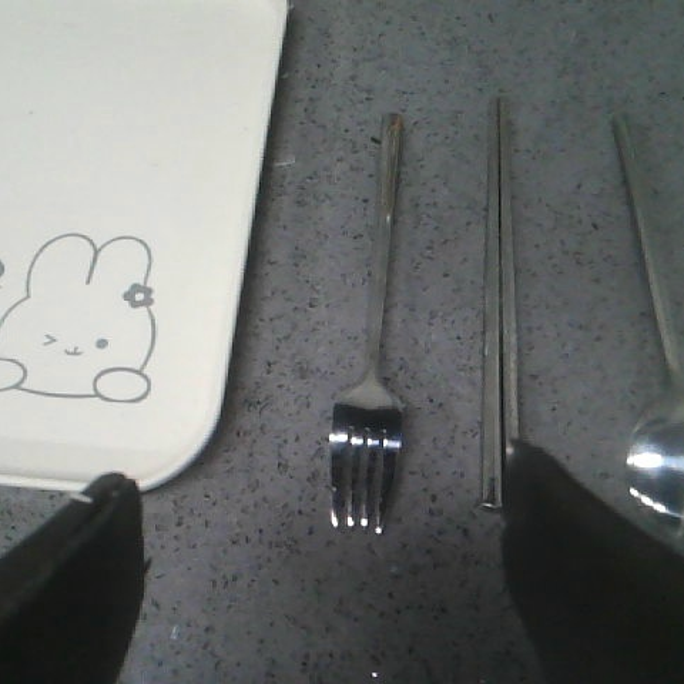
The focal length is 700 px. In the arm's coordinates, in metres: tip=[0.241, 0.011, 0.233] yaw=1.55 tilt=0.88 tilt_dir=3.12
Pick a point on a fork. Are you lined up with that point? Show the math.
Fork: pixel (366, 426)
Where the gripper would land if it went straight down: (333, 621)
Gap right in the picture ~ 0.013 m
Gap up in the picture ~ 0.062 m
Picture right, in the arm's axes = (cos(yaw), sin(yaw)) = (cos(1.55), sin(1.55)) = (0.021, 1.000)
Picture up, in the arm's axes = (-sin(yaw), cos(yaw)) = (-1.000, 0.021)
Move = gap right * picture right + gap up * picture up = 0.013 * (0.021, 1.000) + 0.062 * (-1.000, 0.021) = (-0.062, 0.014) m
New position = tip + move = (0.241, 0.011) + (-0.062, 0.014) = (0.179, 0.025) m
Distance to move = sqrt((-0.062)**2 + 0.014**2) = 0.064 m
Lined up (within 0.02 m)? 0.064 >= 0.02, so no
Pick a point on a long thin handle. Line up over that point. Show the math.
Long thin handle: pixel (392, 121)
Where the gripper would land if it went straight down: (333, 621)
Gap right in the picture ~ 0.031 m
Gap up in the picture ~ 0.207 m
Picture right, in the arm's axes = (cos(yaw), sin(yaw)) = (cos(1.55), sin(1.55)) = (0.021, 1.000)
Picture up, in the arm's axes = (-sin(yaw), cos(yaw)) = (-1.000, 0.021)
Move = gap right * picture right + gap up * picture up = 0.031 * (0.021, 1.000) + 0.207 * (-1.000, 0.021) = (-0.206, 0.035) m
New position = tip + move = (0.241, 0.011) + (-0.206, 0.035) = (0.035, 0.046) m
Distance to move = sqrt((-0.206)**2 + 0.035**2) = 0.209 m
Lined up before the move (within 0.02 m)? 0.209 >= 0.02, so no
